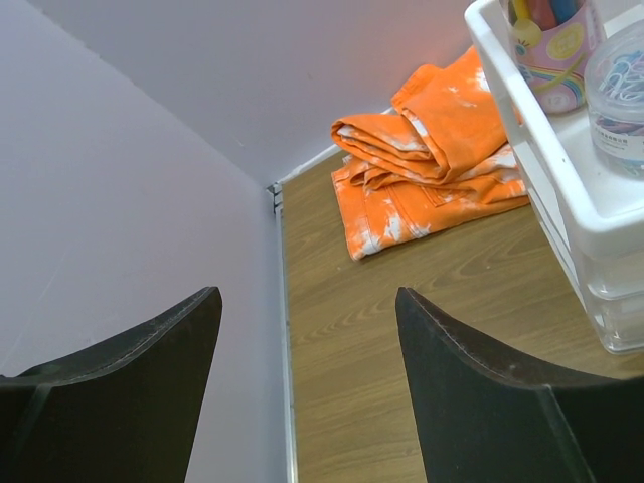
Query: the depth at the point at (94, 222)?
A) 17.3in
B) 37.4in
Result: A) 17.3in
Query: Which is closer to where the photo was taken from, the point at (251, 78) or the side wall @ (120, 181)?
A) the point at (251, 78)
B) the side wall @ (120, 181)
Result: B) the side wall @ (120, 181)
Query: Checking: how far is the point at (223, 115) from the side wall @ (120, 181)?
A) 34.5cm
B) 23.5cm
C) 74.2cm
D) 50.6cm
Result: B) 23.5cm
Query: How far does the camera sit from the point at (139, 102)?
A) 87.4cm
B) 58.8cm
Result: B) 58.8cm
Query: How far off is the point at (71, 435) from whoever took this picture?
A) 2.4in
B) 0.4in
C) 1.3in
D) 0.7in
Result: A) 2.4in
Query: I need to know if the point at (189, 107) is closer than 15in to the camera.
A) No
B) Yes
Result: A) No
